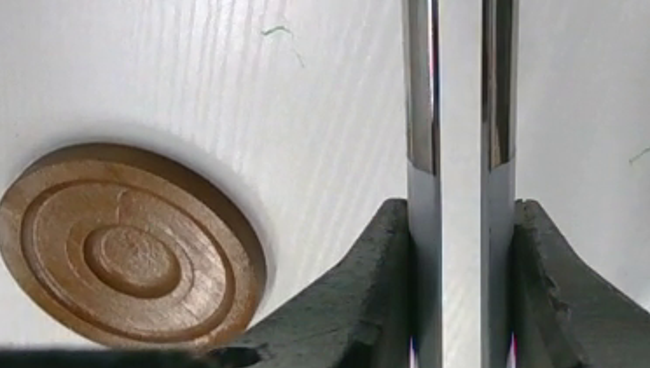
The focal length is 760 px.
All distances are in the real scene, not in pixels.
Distance, the spot at pixel (x=568, y=342) to the spot at pixel (x=505, y=342)?
0.044 m.

Which is at less depth: the spot at pixel (x=476, y=236) or the spot at pixel (x=568, y=342)?
The spot at pixel (x=568, y=342).

Checking: how far is the spot at pixel (x=16, y=206) from my camera right now?
0.325 m.

What is the Euclidean distance between the spot at pixel (x=16, y=206) and the spot at pixel (x=455, y=293)?
0.177 m.

Give the depth of the spot at pixel (x=455, y=293) relative to the camera.
0.311 m.

Is the spot at pixel (x=86, y=238) or is the spot at pixel (x=505, y=342) the farther one from the camera?
The spot at pixel (x=86, y=238).

In this image, is the spot at pixel (x=453, y=211) over 0.5 m away from the camera?
No.

